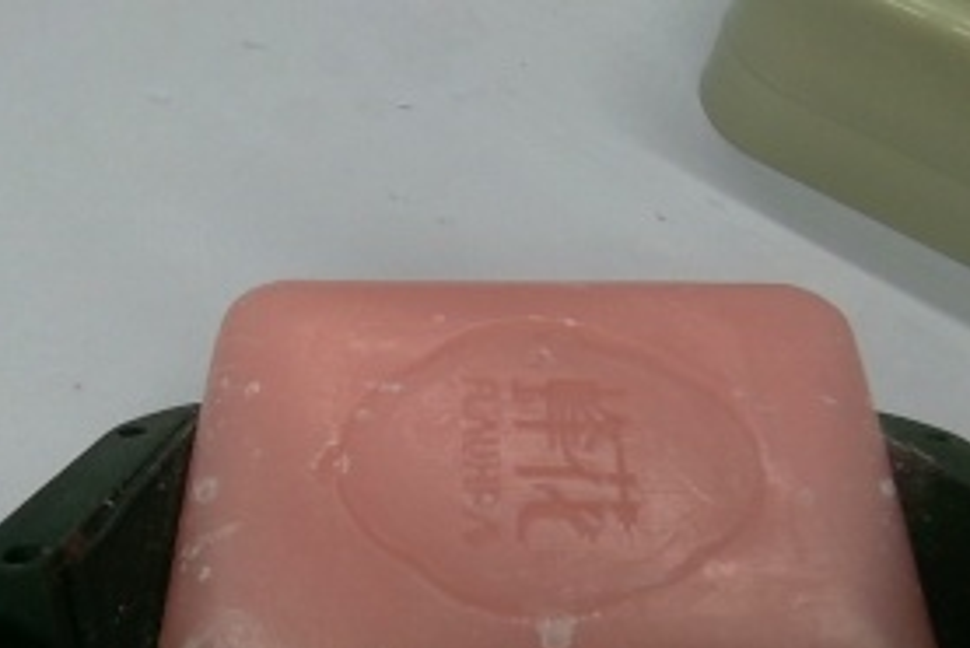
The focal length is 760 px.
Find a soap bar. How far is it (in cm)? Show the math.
Location: (544, 537)
Endpoints: (184, 512), (899, 518)
Apparent size = √((899 - 184)² + (518 - 512)²) = 715 px
True size ≈ 7.1 cm
Depth = focal length × true size / apparent size = 760 × 7.1 / 715 = 7.5 cm
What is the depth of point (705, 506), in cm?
7.3
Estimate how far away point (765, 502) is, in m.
0.073
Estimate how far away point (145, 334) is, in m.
0.121
